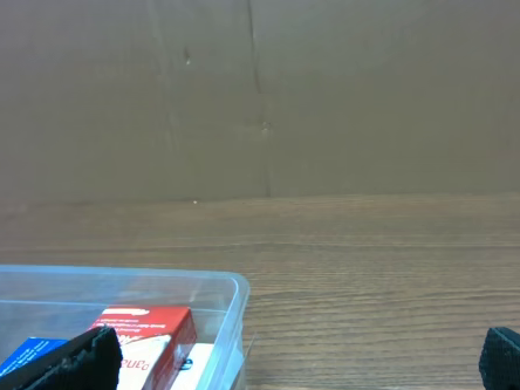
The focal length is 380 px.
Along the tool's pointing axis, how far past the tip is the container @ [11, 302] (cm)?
Still 18.3 cm.
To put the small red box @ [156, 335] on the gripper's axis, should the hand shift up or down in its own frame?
It's down.
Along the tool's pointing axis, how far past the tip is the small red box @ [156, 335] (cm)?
Still 12.9 cm.
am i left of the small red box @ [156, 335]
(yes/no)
no
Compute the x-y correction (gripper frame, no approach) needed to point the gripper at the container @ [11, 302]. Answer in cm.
Go 24.1 cm to the left and 13.3 cm down.
